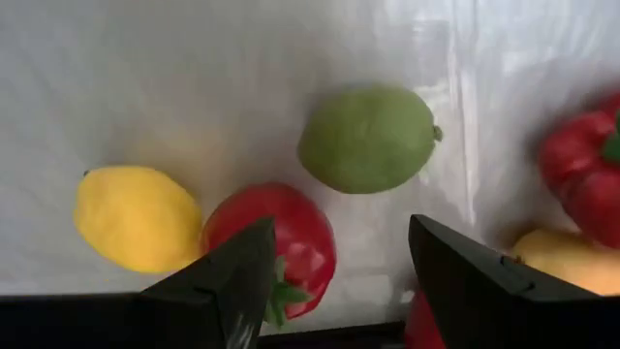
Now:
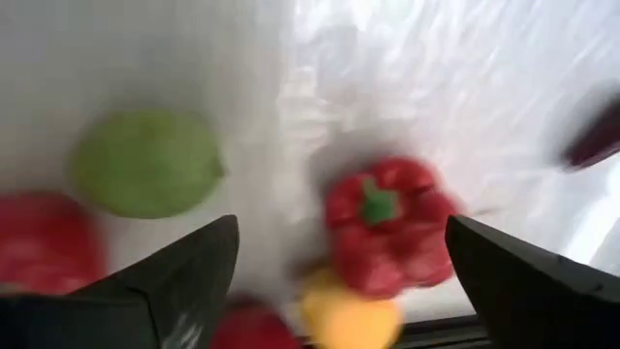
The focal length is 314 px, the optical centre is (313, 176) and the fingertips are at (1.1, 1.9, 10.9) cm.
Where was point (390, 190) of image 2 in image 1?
out of view
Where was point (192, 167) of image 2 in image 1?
[414, 133]
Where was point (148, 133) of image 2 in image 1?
[372, 105]
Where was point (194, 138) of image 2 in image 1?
[412, 103]
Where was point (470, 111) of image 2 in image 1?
out of view
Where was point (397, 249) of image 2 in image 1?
out of view
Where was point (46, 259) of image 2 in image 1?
[297, 238]
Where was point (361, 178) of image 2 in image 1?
[593, 120]
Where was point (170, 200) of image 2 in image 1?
[394, 170]
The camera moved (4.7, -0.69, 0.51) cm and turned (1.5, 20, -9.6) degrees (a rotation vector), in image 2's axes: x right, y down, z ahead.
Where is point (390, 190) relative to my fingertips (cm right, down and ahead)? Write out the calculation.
In image 1: out of view, so can't triangulate
Estimated depth ≈ 16.7 cm
Right of the camera = (x - centre x) · depth / focal length = (390 - 313) · 16.7 / 314 = 4.1 cm
Down from the camera = (y - centre y) · depth / focal length = (190 - 176) · 16.7 / 314 = 0.7 cm
Offset = (right, down, depth) - fingertips = (4.1, 0.7, 16.7) - (1.1, 1.9, 10.9) = (3.0, -1.2, 5.8) cm
Is that point where the fingertips would close? no
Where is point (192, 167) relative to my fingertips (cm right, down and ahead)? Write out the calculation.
In image 1: (414, 133)
Lens distortion: small
Corrected for the turn = (414, 133) rotated by (-1.5, -20, 9.6) degrees = (306, 151)
Shift in x = 306 - 192 = 114 px
Pixels from centre = 306 - 313 = -7 px
Depth = (focal length · move right - pixels from centre · move ahead) / shift = (314 · 4.7 - (-7) · 0.51) / 114 = (1475.8 - (-3.57)) / 114 = 1479.37 / 114 = 13.0 cm
Right of the camera = (x - centre x) · depth / focal length = (192 - 313) · 13.0 / 314 = -5.0 cm
Down from the camera = (y - centre y) · depth / focal length = (167 - 176) · 13.0 / 314 = -0.4 cm
Offset = (right, down, depth) - fingertips = (-5.0, -0.4, 13.0) - (1.1, 1.9, 10.9) = (-6.1, -2.3, 2.1) cm
Is that point where the fingertips would close? no
